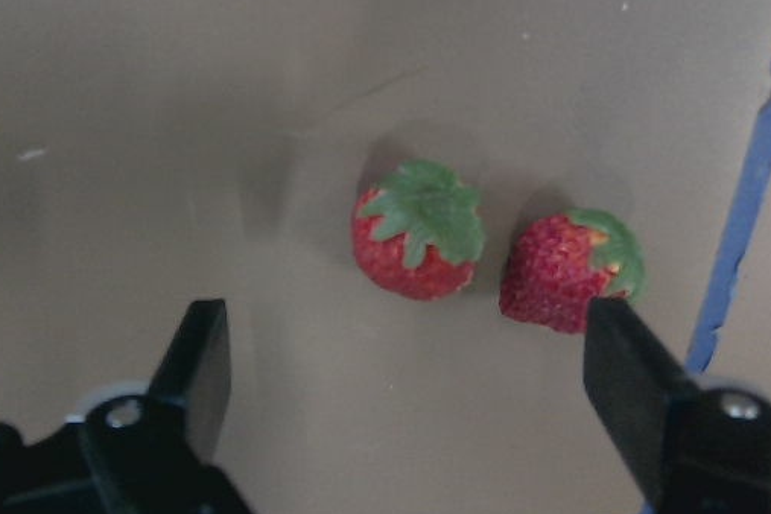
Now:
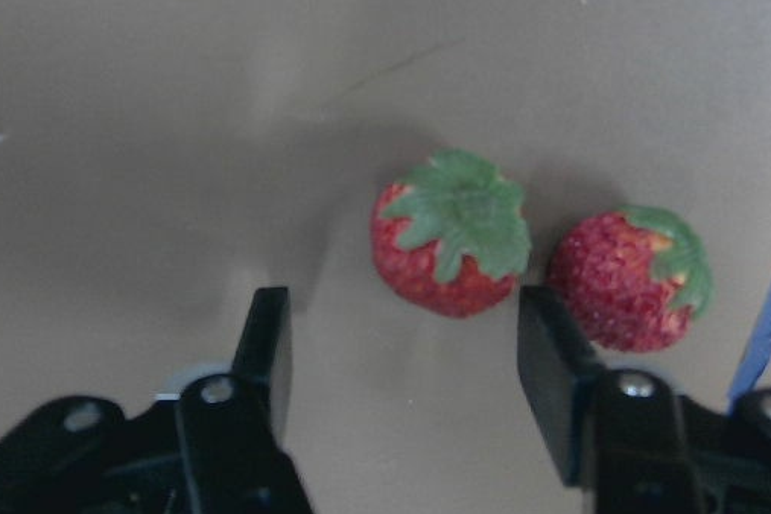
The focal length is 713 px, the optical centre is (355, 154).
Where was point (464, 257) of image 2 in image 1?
[428, 247]
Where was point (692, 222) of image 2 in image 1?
[633, 225]
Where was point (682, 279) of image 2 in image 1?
[616, 267]
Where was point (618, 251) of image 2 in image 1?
[562, 246]
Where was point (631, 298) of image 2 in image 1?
[574, 285]
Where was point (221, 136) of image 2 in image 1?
[226, 149]
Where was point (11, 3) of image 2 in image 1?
[57, 41]
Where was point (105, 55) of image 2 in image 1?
[131, 83]
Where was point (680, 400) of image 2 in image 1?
on the gripper
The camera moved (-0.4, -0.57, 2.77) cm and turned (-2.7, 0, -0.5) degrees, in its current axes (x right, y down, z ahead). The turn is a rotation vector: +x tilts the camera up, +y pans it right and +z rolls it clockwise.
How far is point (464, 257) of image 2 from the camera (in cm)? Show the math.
Match in image 1: (428, 247)
Lens distortion: small
Without the rotation = (428, 247) rotated by (2.7, 0, 0.5) degrees = (427, 214)
Shift in y = 214 - 257 = -43 px
Pixels from centre = 214 - 154 = 60 px
Depth = (focal length * move down - pixels from centre * move ahead) / shift = (713 * (-0.57) - 60 * 2.77) / (-43) = (-406.41 - 166.2) / (-43) = -572.61 / (-43) = 13.3 cm
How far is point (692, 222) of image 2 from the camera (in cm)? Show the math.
Match in image 1: (633, 225)
Lens distortion: small
Without the rotation = (633, 225) rotated by (2.7, 0, 0.5) degrees = (632, 194)
Shift in x = 632 - 692 = -60 px
Pixels from centre = 632 - 355 = 277 px
Depth = (focal length * move right - pixels from centre * move ahead) / shift = (713 * (-0.4) - 277 * 2.77) / (-60) = (-285.2 - 767.29) / (-60) = -1052.49 / (-60) = 17.5 cm
